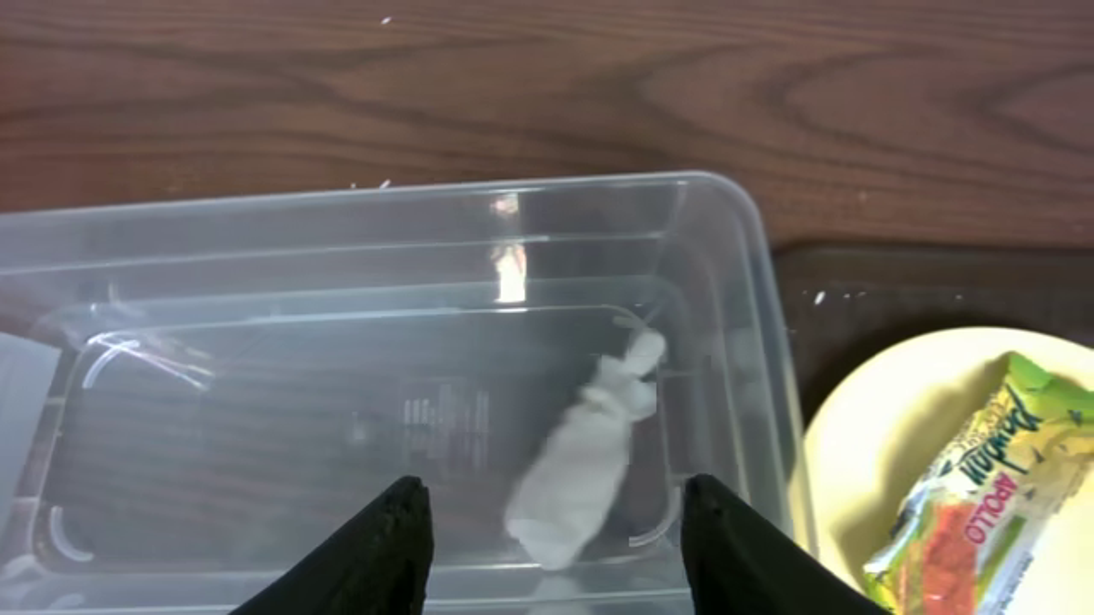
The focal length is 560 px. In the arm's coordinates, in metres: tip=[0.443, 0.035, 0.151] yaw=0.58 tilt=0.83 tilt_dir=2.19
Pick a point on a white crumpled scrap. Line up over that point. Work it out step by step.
White crumpled scrap: pixel (587, 465)
Spot straight below the gripper: (562, 517)
Error right in the picture ≈ 0.011 m
Error up in the picture ≈ 0.021 m
Picture right, in the arm's axes = (cos(yaw), sin(yaw)) = (cos(0.58), sin(0.58)) = (0.836, 0.548)
Picture up, in the arm's axes = (-sin(yaw), cos(yaw)) = (-0.548, 0.836)
Move = error right * picture right + error up * picture up = 0.011 * (0.836, 0.548) + 0.021 * (-0.548, 0.836) = (-0.002, 0.024) m
Target = tip + move = (0.443, 0.035) + (-0.002, 0.024) = (0.441, 0.059) m
Distance to move = sqrt((-0.002)^2 + 0.024^2) = 0.024 m
Lined up already (within 0.02 m)? 0.024 >= 0.02, so no
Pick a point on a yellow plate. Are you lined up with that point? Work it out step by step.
Yellow plate: pixel (855, 462)
Spot straight below the gripper: (562, 517)
Error right in the picture ≈ 0.125 m
Error up in the picture ≈ 0.023 m
Picture right, in the arm's axes = (cos(yaw), sin(yaw)) = (cos(0.58), sin(0.58)) = (0.836, 0.548)
Picture up, in the arm's axes = (-sin(yaw), cos(yaw)) = (-0.548, 0.836)
Move = error right * picture right + error up * picture up = 0.125 * (0.836, 0.548) + 0.023 * (-0.548, 0.836) = (0.092, 0.088) m
Target = tip + move = (0.443, 0.035) + (0.092, 0.088) = (0.535, 0.123) m
Distance to move = sqrt(0.092^2 + 0.088^2) = 0.127 m
Lined up (within 0.02 m)? 0.127 >= 0.02, so no
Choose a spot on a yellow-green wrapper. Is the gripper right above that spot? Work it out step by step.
Yellow-green wrapper: pixel (990, 487)
Spot straight below the gripper: (562, 517)
Error right in the picture ≈ 0.177 m
Error up in the picture ≈ 0.012 m
Picture right, in the arm's axes = (cos(yaw), sin(yaw)) = (cos(0.58), sin(0.58)) = (0.836, 0.548)
Picture up, in the arm's axes = (-sin(yaw), cos(yaw)) = (-0.548, 0.836)
Move = error right * picture right + error up * picture up = 0.177 * (0.836, 0.548) + 0.012 * (-0.548, 0.836) = (0.141, 0.107) m
Target = tip + move = (0.443, 0.035) + (0.141, 0.107) = (0.584, 0.142) m
Distance to move = sqrt(0.141^2 + 0.107^2) = 0.177 m
Lined up (within 0.02 m)? 0.177 >= 0.02, so no
